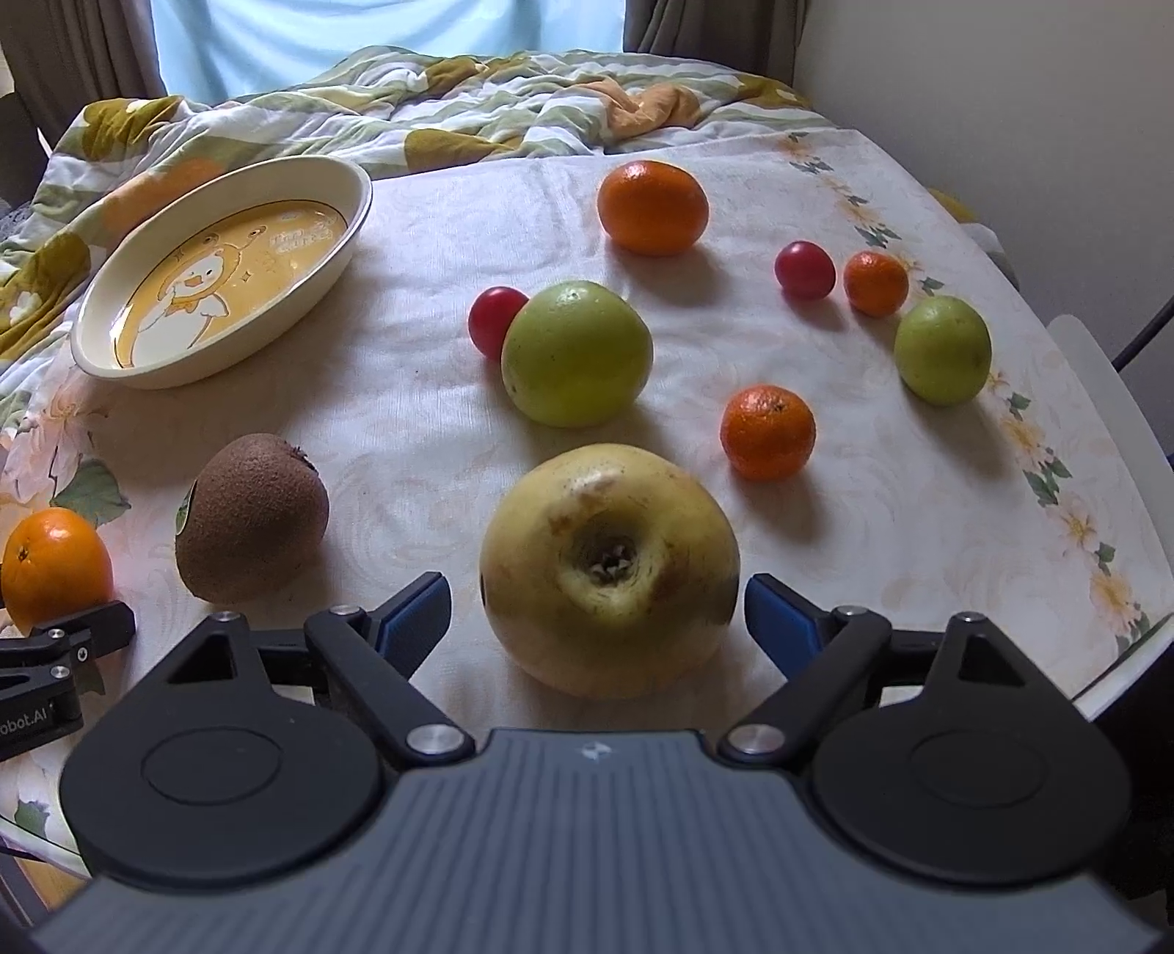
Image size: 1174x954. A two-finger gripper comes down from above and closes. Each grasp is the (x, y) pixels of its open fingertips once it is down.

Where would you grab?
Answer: [[197, 641], [330, 447]]

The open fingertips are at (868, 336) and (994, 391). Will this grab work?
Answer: Yes

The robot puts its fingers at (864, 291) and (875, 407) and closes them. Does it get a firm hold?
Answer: No

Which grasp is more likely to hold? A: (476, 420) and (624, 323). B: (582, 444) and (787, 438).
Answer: A

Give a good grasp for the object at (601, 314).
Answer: [[476, 379], [677, 382]]

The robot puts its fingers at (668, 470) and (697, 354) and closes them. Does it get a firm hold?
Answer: No

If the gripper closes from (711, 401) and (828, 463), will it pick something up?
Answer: Yes

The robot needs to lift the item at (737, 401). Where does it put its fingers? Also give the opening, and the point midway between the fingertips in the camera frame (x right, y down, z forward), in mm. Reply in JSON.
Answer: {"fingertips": [[668, 416], [849, 482]], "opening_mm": 74, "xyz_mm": [62, 0, 198]}

